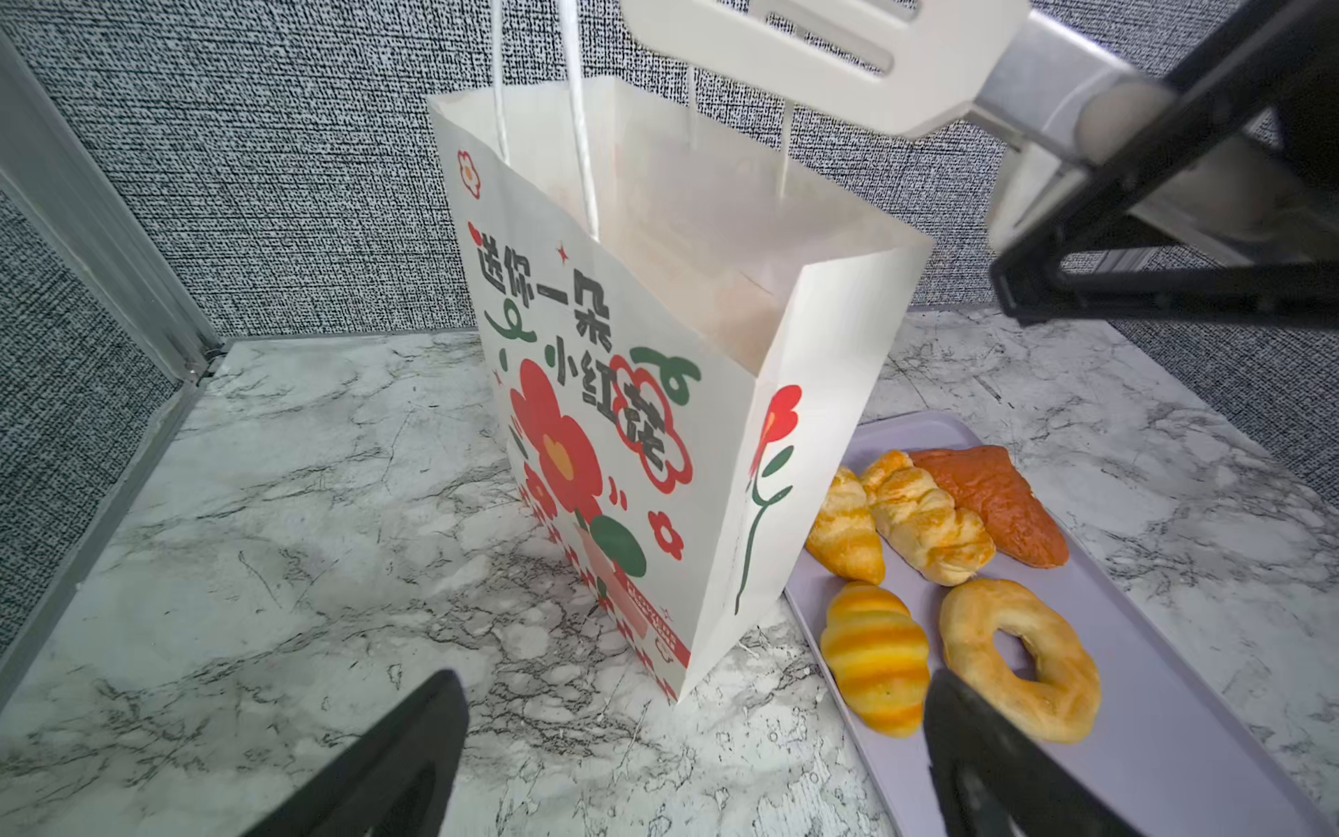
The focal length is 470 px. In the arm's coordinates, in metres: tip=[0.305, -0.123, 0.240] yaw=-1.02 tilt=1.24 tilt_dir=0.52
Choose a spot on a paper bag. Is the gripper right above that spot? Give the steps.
Paper bag: pixel (685, 344)
Going straight down, the gripper lands: below the picture
Offset right in the picture ≈ -0.002 m
Offset up in the picture ≈ 0.085 m
Picture right, in the arm's axes = (cos(yaw), sin(yaw)) = (cos(-1.02), sin(-1.02)) = (0.523, -0.852)
Picture up, in the arm's axes = (-sin(yaw), cos(yaw)) = (0.852, 0.523)
Move = offset right · picture right + offset up · picture up = -0.002 · (0.523, -0.852) + 0.085 · (0.852, 0.523) = (0.071, 0.046) m
Goal = tip + move = (0.305, -0.123) + (0.071, 0.046) = (0.376, -0.077) m
Distance to move = √(0.071² + 0.046²) = 0.085 m
Lined up (within 0.02 m)? 0.085 ≥ 0.02, so no
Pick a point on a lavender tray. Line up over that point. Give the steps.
Lavender tray: pixel (1174, 762)
Going straight down, the gripper lands: below the picture
Offset right in the picture ≈ 0.356 m
Offset up in the picture ≈ 0.036 m
Picture right, in the arm's axes = (cos(yaw), sin(yaw)) = (cos(-1.02), sin(-1.02)) = (0.523, -0.852)
Picture up, in the arm's axes = (-sin(yaw), cos(yaw)) = (0.852, 0.523)
Move = offset right · picture right + offset up · picture up = 0.356 · (0.523, -0.852) + 0.036 · (0.852, 0.523) = (0.217, -0.284) m
Goal = tip + move = (0.305, -0.123) + (0.217, -0.284) = (0.522, -0.407) m
Distance to move = √(0.217² + (-0.284)²) = 0.357 m
Lined up before the move (within 0.02 m)? 0.357 ≥ 0.02, so no
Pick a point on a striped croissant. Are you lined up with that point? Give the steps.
Striped croissant: pixel (876, 646)
Going straight down, the gripper lands: below the picture
Offset right in the picture ≈ 0.141 m
Offset up in the picture ≈ 0.084 m
Picture right, in the arm's axes = (cos(yaw), sin(yaw)) = (cos(-1.02), sin(-1.02)) = (0.523, -0.852)
Picture up, in the arm's axes = (-sin(yaw), cos(yaw)) = (0.852, 0.523)
Move = offset right · picture right + offset up · picture up = 0.141 · (0.523, -0.852) + 0.084 · (0.852, 0.523) = (0.145, -0.076) m
Goal = tip + move = (0.305, -0.123) + (0.145, -0.076) = (0.450, -0.199) m
Distance to move = √(0.145² + (-0.076)²) = 0.164 m
Lined up (within 0.02 m)? 0.164 ≥ 0.02, so no
